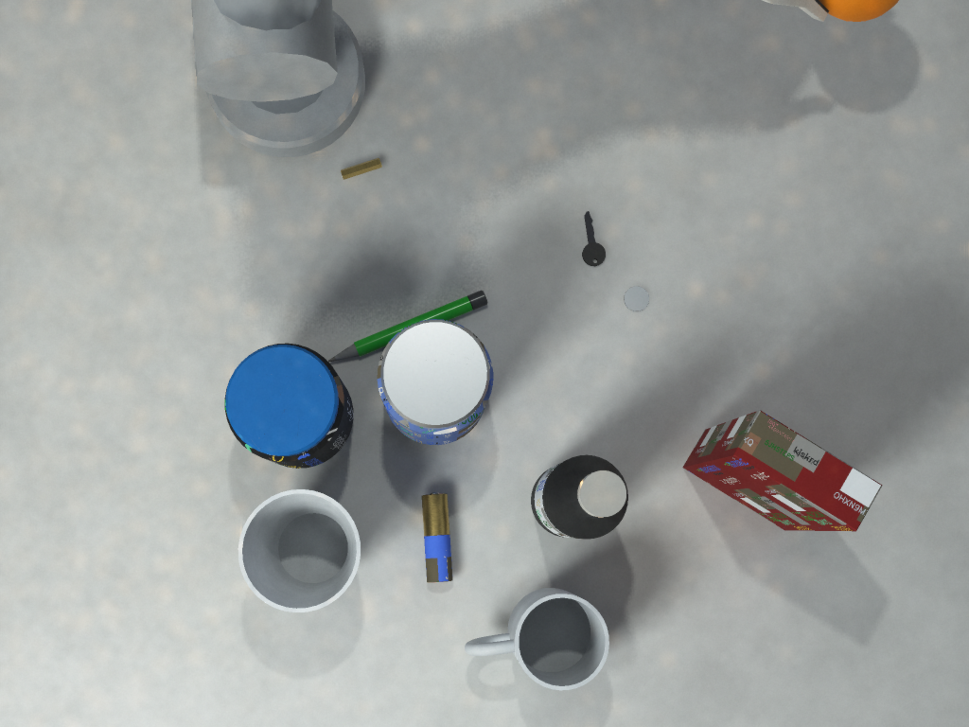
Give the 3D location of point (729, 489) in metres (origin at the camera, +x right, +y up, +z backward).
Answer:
(0.196, -0.101, -1.036)

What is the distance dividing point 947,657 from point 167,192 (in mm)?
750

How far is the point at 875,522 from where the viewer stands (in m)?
1.07

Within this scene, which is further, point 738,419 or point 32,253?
point 32,253

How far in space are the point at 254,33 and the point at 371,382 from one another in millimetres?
312

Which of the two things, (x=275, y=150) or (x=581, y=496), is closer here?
(x=581, y=496)

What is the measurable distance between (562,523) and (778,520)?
0.715ft

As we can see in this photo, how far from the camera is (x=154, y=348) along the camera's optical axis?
3.495 feet

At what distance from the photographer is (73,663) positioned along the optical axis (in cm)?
103.2

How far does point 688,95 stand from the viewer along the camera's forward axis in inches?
43.70

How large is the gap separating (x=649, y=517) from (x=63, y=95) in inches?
23.80

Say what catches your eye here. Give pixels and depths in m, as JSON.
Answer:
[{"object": "box", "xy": [782, 475], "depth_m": 0.886}, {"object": "battery", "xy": [436, 538], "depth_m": 1.034}]

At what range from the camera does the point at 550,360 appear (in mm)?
1077

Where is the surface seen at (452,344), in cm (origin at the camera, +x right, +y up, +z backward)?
(-2.3, 1.4, -92.4)

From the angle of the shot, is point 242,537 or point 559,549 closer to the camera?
point 242,537

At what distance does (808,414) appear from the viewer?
1079mm

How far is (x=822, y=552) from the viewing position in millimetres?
1065

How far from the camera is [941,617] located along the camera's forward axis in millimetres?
1062
